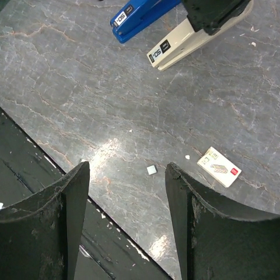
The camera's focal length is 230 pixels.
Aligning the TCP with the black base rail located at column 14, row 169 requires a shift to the left.
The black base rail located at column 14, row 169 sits 0.401 metres from the camera.
